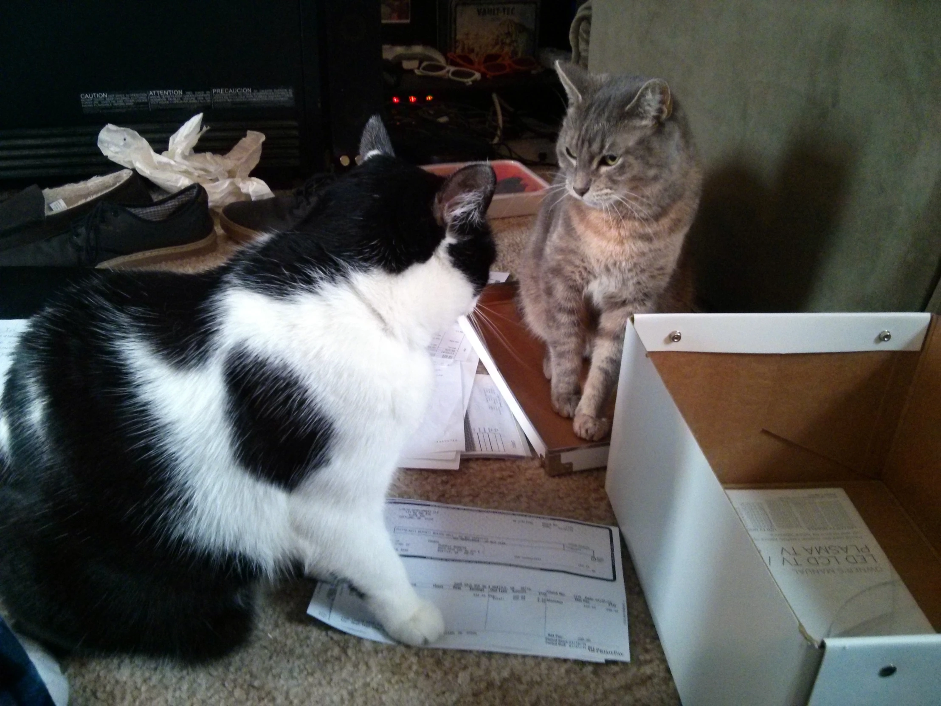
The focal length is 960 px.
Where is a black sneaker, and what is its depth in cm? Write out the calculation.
Location: (271, 211)
Endpoints: (224, 230), (332, 180)
Size in pixels = √((332 - 224)² + (230 - 180)²) = 119 px
Real size ≈ 16.9 cm
Depth = focal length · real size / size in pixels = 960 · 16.9 / 119 = 136.3 cm
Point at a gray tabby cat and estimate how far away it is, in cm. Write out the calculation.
Location: (610, 232)
Endpoints: (576, 433), (638, 77)
Size in pixels = √((638 - 576)² + (433 - 77)²) = 361 px
Real size ≈ 37.8 cm
Depth = focal length · real size / size in pixels = 960 · 37.8 / 361 = 100.5 cm
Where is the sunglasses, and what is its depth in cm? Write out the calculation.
Location: (448, 72)
Endpoints: (416, 69), (479, 76)
Size in pixels = √((479 - 416)² + (76 - 69)²) = 63 px
Real size ≈ 11.5 cm
Depth = focal length · real size / size in pixels = 960 · 11.5 / 63 = 175.2 cm
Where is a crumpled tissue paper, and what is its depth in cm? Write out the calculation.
Location: (190, 164)
Endpoints: (98, 141), (267, 184)
Size in pixels = √((267 - 98)² + (184 - 141)²) = 174 px
Real size ≈ 26.1 cm
Depth = focal length · real size / size in pixels = 960 · 26.1 / 174 = 144.0 cm
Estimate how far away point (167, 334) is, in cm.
77.8
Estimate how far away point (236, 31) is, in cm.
143.5
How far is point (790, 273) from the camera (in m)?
1.07
